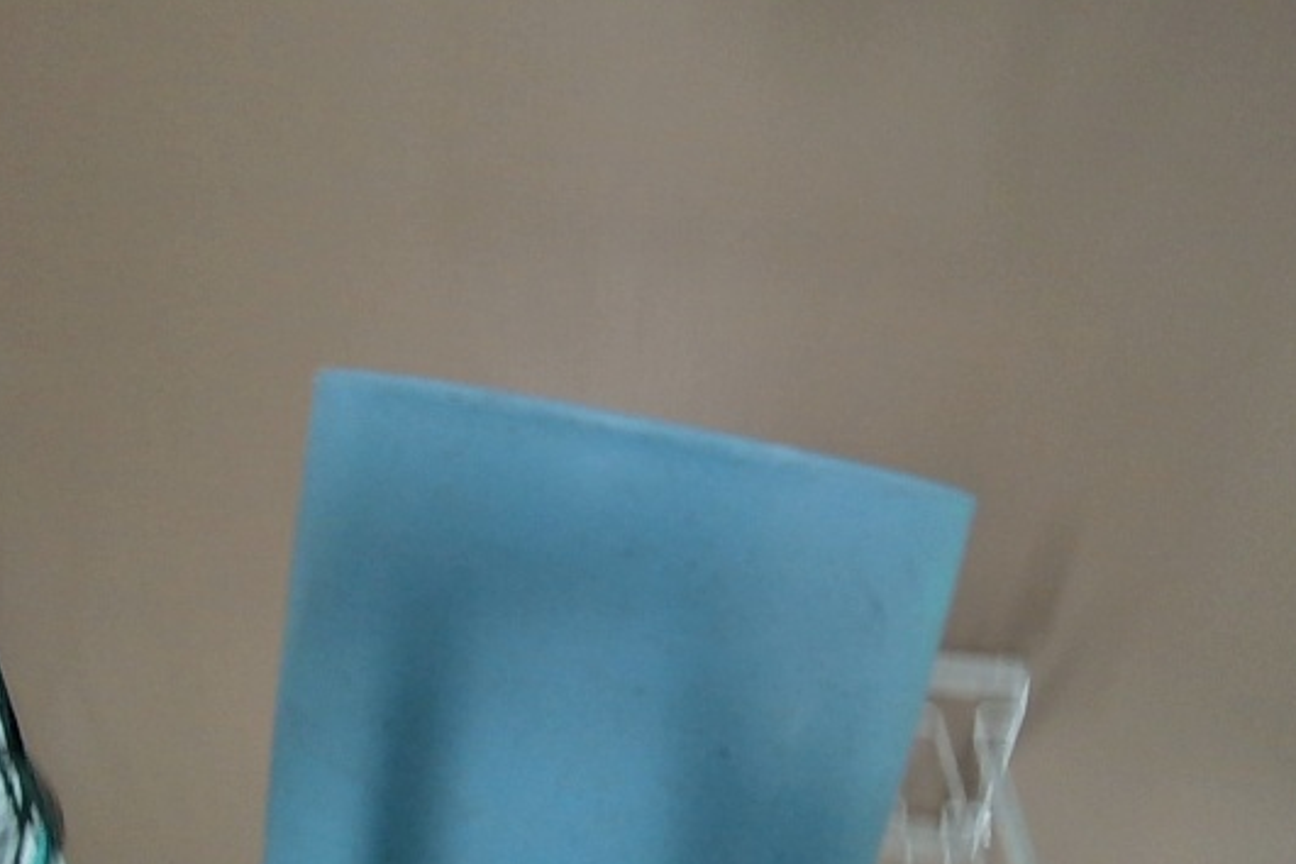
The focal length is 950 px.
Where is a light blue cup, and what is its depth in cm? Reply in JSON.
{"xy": [606, 660], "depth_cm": 9.0}
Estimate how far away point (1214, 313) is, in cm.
42.7
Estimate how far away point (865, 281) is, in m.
0.43
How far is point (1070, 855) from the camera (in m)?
0.60
